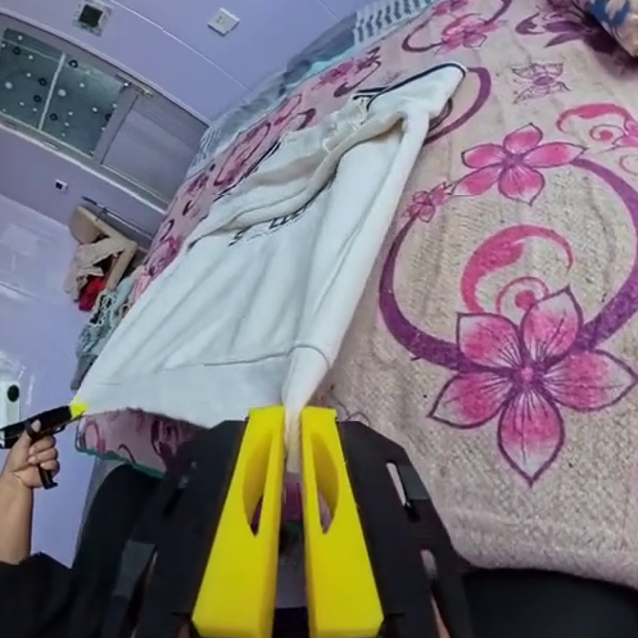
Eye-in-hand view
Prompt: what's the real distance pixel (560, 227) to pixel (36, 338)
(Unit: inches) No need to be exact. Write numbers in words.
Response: One hundred fourteen inches

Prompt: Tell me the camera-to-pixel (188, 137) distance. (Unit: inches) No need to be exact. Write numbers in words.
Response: Sixty-nine inches

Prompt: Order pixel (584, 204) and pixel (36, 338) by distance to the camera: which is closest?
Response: Pixel (584, 204)

